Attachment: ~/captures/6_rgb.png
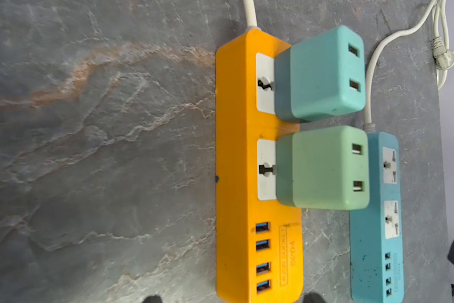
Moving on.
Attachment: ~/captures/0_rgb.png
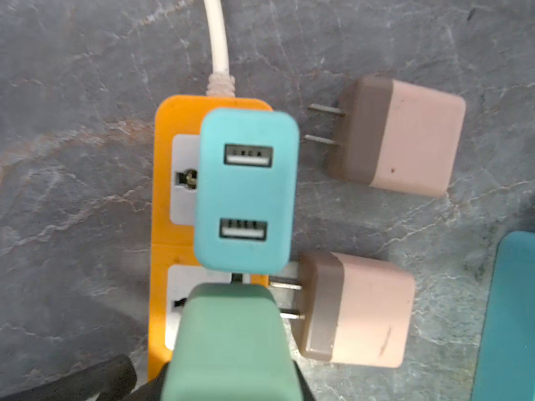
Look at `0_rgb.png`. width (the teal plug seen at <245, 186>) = 2.5 centimeters
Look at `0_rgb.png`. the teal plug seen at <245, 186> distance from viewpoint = 8.3 centimeters
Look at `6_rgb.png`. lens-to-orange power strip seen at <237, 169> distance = 16.2 centimeters
